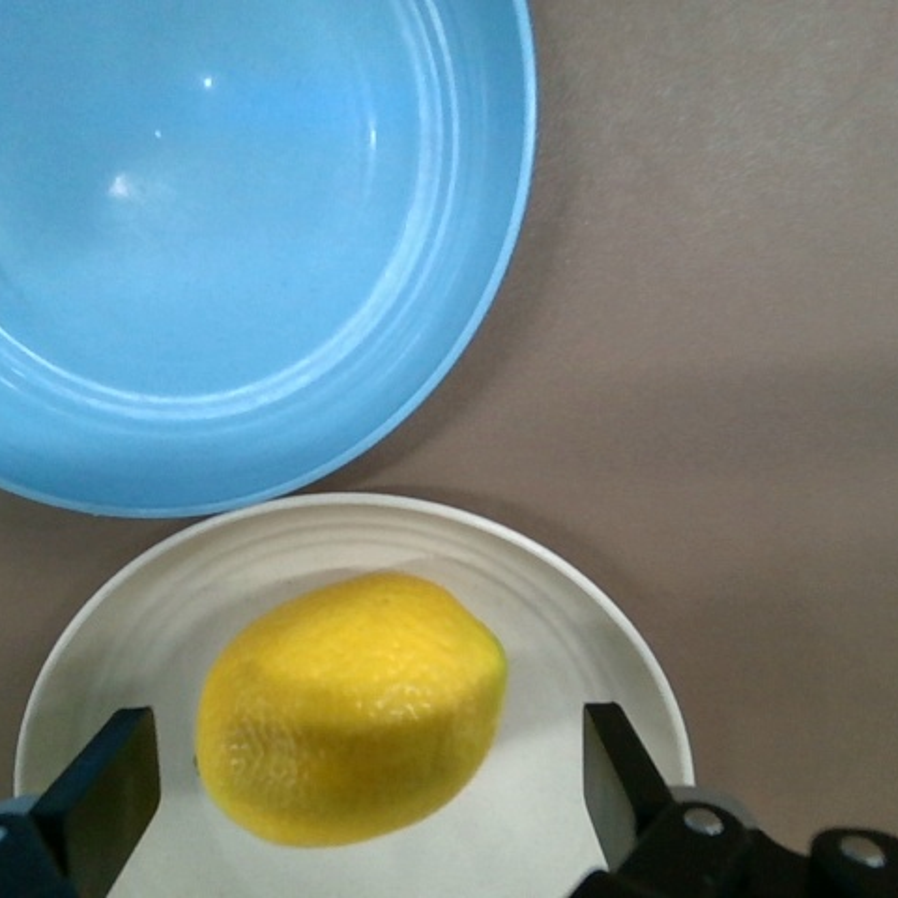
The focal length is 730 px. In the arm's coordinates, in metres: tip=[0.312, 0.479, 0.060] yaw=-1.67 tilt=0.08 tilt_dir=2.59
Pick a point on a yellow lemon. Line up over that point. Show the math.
Yellow lemon: pixel (348, 709)
Spot straight below the gripper: (373, 708)
Offset right in the image ≈ -0.006 m
Offset up in the image ≈ 0.000 m
Image right, in the arm's axes = (cos(yaw), sin(yaw)) = (cos(-1.67), sin(-1.67)) = (-0.099, -0.995)
Image up, in the arm's axes = (-sin(yaw), cos(yaw)) = (0.995, -0.099)
Move = offset right · image right + offset up · image up = -0.006 · (-0.099, -0.995) + 0.000 · (0.995, -0.099) = (0.001, 0.006) m
Target = tip + move = (0.312, 0.479) + (0.001, 0.006) = (0.313, 0.485) m
Distance to move = √(0.001² + 0.006²) = 0.006 m
Already lined up (within 0.02 m)? 0.006 < 0.02, so yes
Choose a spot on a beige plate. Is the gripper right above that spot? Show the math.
Beige plate: pixel (567, 599)
Spot straight below the gripper: (373, 708)
Offset right in the image ≈ 0.051 m
Offset up in the image ≈ 0.010 m
Image right, in the arm's axes = (cos(yaw), sin(yaw)) = (cos(-1.67), sin(-1.67)) = (-0.099, -0.995)
Image up, in the arm's axes = (-sin(yaw), cos(yaw)) = (0.995, -0.099)
Move = offset right · image right + offset up · image up = 0.051 · (-0.099, -0.995) + 0.010 · (0.995, -0.099) = (0.005, -0.052) m
Target = tip + move = (0.312, 0.479) + (0.005, -0.052) = (0.317, 0.427) m
Distance to move = √(0.005² + (-0.052)²) = 0.052 m
Lined up (within 0.02 m)? 0.052 ≥ 0.02, so no
